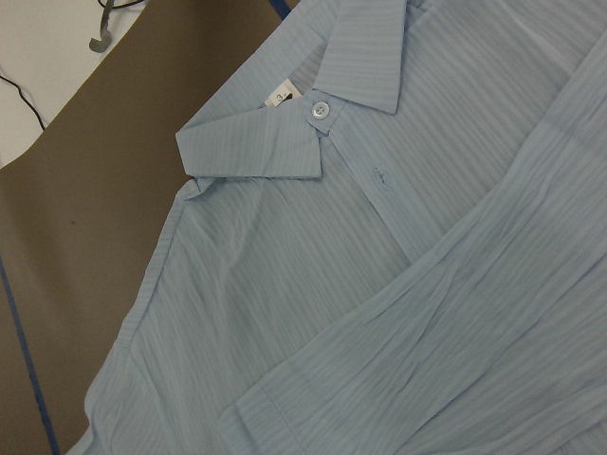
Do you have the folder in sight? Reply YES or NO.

NO

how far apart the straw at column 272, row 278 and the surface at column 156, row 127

I can't tell, because I don't see any straw.

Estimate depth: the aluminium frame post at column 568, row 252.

I don't see an aluminium frame post.

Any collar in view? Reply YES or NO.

YES

